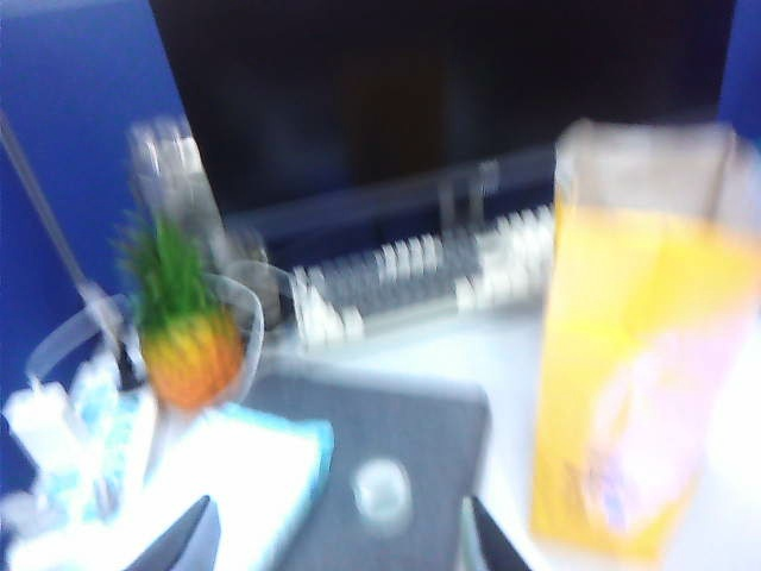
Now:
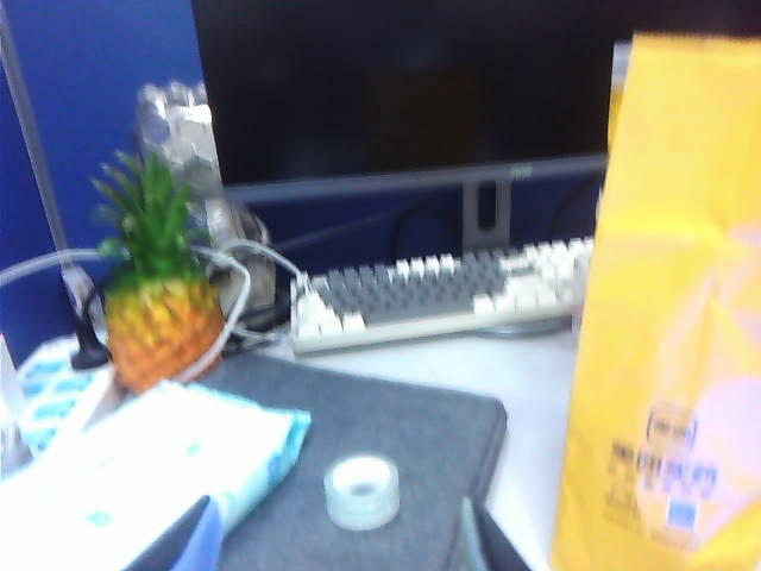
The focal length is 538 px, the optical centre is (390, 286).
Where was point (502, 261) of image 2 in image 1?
[478, 238]
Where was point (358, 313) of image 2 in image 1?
[355, 309]
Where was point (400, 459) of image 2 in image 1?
[408, 460]
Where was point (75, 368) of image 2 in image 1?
[120, 391]
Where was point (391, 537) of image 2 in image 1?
[409, 530]
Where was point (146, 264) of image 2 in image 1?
[169, 304]
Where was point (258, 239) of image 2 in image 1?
[258, 254]
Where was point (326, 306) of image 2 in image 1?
[326, 304]
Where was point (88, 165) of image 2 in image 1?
[86, 193]
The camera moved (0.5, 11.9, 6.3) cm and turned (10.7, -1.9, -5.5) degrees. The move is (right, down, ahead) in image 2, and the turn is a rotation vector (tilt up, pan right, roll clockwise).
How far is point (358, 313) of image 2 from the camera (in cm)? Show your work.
Match in image 1: (355, 309)
Lens distortion: small
Corrected for the turn = (355, 309) rotated by (-10.7, 1.9, 5.5) degrees = (365, 409)
Parallax in y = 409 - 313 = 96 px
Pixels from centre = 409 - 286 = 123 px
Depth = (focal length * move down - pixels from centre * move ahead) / parallax = (538 * 11.9 - 123 * 6.3) / 96 = (6402.2 - 774.9) / 96 = 5627.3 / 96 = 58.6 cm
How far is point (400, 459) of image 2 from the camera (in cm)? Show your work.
Match in image 1: (408, 460)
Lens distortion: small
Corrected for the turn = (408, 460) rotated by (-10.7, 1.9, 5.5) degrees = (405, 582)
Parallax in y = 582 - 459 = 123 px
Pixels from centre = 582 - 286 = 296 px
Depth = (focal length * move down - pixels from centre * move ahead) / parallax = (538 * 11.9 - 296 * 6.3) / 123 = (6402.2 - 1864.8) / 123 = 4537.4 / 123 = 36.9 cm
